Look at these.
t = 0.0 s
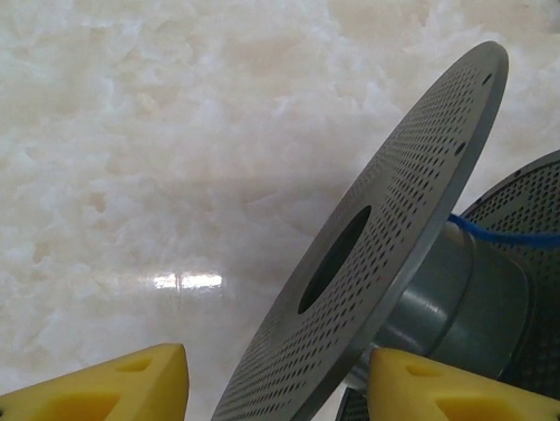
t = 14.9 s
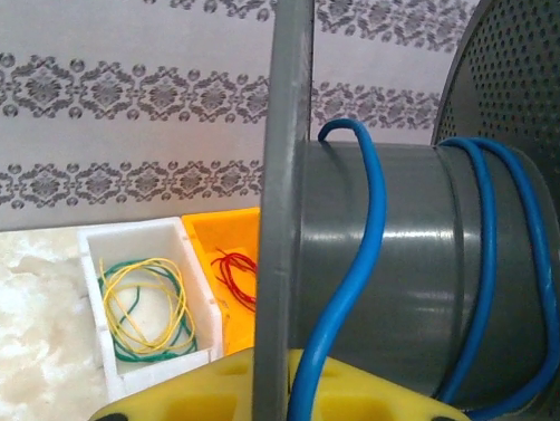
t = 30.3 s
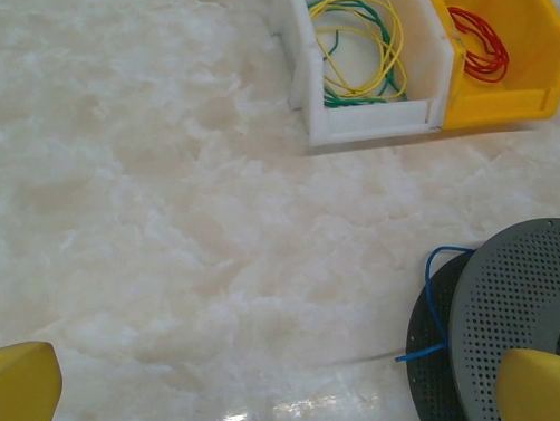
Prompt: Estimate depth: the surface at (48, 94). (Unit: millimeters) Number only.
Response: 369

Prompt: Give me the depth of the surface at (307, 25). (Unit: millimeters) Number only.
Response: 340

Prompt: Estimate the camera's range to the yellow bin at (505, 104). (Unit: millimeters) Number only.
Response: 390

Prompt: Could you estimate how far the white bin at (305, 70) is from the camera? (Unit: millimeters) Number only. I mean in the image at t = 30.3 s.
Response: 344

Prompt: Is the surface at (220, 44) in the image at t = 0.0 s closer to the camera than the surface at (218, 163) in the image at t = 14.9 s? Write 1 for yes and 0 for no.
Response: 1

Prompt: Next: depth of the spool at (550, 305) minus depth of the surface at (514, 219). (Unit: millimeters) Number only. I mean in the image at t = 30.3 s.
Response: -104

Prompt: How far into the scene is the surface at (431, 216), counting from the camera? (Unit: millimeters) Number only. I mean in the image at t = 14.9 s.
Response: 118

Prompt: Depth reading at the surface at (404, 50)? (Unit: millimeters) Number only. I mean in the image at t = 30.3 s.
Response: 403

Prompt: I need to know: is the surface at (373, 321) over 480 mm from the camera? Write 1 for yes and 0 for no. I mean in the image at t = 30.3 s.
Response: 0

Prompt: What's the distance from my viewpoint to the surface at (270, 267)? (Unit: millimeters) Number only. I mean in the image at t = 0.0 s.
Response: 286

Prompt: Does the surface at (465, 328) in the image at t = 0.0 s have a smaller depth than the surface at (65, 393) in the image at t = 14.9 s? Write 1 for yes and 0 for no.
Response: 1

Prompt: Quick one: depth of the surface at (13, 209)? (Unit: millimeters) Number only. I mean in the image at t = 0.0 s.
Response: 283

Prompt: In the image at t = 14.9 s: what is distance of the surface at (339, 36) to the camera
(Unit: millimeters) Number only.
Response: 524

